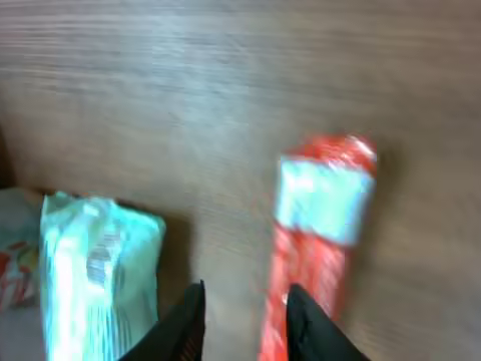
After going 4 centimetres forward, am I still short of the green packet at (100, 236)? Answer yes or no.
Answer: yes
Lateral shift needed to align the end effector with the green packet in cm?
Answer: 6.7 centimetres left
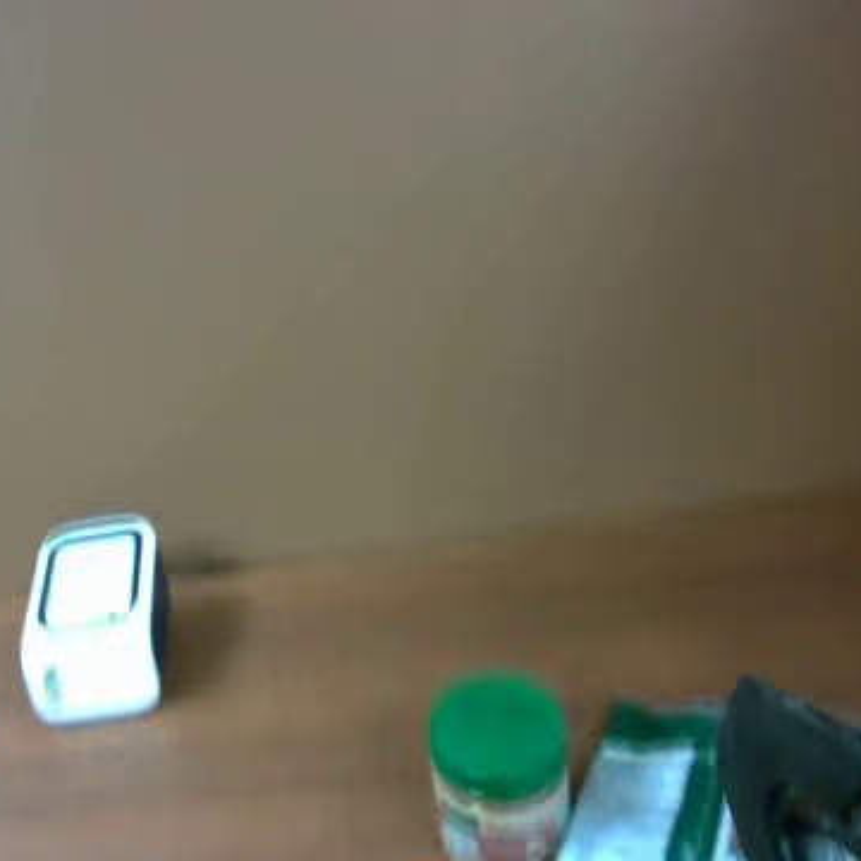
After going 11 centimetres forward, am I still short of the green packet? Answer yes or no.
Answer: yes
Lateral shift needed to align the end effector with the green packet in cm?
Answer: 14.4 centimetres right
